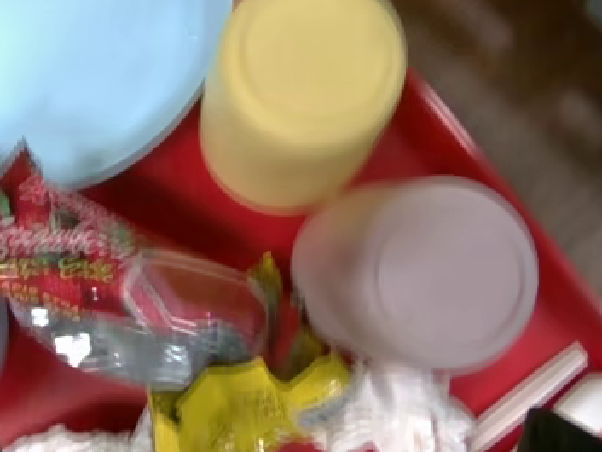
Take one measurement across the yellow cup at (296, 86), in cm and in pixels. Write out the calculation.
True span ≈ 5.2 cm
Endpoints: (218, 55), (386, 122)
Span in pixels = √((386 − 218)² + (122 − 55)²) = 181 px
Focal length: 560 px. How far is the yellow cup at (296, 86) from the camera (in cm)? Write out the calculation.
Depth = focal length × true span / span in pixels = 560 × 5.2 / 181 = 16.1 cm
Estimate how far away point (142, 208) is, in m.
0.239
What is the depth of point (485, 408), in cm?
24.0
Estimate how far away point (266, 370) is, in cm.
19.8
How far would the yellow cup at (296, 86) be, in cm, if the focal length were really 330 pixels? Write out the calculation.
Depth = focal length × true span / span in pixels = 330 × 5.2 / 181 = 9.5 cm
